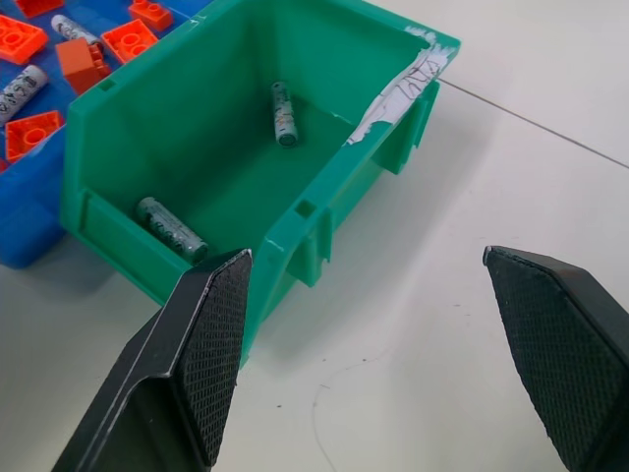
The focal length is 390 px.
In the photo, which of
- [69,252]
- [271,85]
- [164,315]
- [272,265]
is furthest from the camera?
[271,85]

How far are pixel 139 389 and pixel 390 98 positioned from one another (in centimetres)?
17.5

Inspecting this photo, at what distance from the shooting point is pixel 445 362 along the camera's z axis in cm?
19.8

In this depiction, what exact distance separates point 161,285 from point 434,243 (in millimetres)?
155

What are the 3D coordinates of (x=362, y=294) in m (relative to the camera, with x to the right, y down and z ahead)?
(0.029, 0.033, 0.217)

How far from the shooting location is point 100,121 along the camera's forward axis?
0.597 ft

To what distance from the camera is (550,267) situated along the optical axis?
75mm

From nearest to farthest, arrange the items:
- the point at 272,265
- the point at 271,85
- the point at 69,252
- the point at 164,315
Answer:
the point at 164,315
the point at 272,265
the point at 69,252
the point at 271,85

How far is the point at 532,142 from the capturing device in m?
0.274

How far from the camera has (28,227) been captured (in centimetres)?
19.9

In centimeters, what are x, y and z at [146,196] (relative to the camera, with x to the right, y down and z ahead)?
(-9.7, -2.4, 23.0)

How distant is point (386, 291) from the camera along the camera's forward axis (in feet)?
0.714

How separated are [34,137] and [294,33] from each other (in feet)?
0.556

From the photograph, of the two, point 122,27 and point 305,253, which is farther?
point 122,27

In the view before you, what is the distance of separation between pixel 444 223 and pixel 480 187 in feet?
0.131

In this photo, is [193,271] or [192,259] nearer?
[193,271]

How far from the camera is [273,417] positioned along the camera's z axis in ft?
0.608

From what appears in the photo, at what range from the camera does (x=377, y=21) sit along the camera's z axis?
0.686 feet

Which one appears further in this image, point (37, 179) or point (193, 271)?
point (37, 179)

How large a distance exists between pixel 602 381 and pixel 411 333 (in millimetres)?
149

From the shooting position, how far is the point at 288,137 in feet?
0.837

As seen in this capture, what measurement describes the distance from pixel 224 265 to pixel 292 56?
21.7 cm

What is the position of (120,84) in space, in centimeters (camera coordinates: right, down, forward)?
(-9.0, -7.3, 18.4)
